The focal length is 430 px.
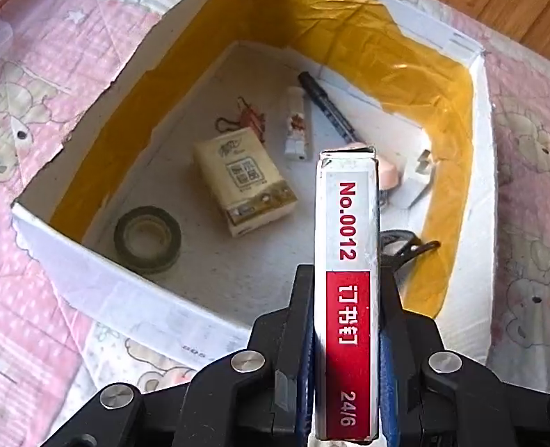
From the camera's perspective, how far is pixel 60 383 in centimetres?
23.3

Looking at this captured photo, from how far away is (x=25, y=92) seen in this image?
0.32 metres

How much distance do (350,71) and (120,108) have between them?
23.9 cm

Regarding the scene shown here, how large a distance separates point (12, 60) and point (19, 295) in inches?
9.06

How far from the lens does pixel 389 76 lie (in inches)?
14.88

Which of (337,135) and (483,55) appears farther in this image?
(337,135)

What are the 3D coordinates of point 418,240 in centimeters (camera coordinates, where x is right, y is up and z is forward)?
(10.1, -1.3, 29.4)

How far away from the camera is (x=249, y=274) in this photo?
0.30 metres

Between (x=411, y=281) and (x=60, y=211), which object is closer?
(x=60, y=211)

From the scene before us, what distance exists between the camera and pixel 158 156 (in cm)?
32.7

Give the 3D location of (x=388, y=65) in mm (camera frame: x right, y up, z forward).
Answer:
(104, 146, 369)

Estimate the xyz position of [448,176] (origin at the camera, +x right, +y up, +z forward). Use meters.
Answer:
(0.133, 0.035, 0.309)

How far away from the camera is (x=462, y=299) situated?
21.7 cm

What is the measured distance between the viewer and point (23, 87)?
1.068 feet

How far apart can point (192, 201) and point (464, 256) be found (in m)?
0.19

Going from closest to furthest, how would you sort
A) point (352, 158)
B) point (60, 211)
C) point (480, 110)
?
point (352, 158), point (60, 211), point (480, 110)

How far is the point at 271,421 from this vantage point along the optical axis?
0.07 m

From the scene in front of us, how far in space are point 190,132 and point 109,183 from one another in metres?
0.10

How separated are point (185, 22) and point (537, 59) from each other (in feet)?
1.98

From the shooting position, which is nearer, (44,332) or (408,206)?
(44,332)

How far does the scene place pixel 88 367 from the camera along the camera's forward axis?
0.24 m

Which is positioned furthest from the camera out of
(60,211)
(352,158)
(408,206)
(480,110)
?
(408,206)

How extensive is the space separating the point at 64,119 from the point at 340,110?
0.831 ft
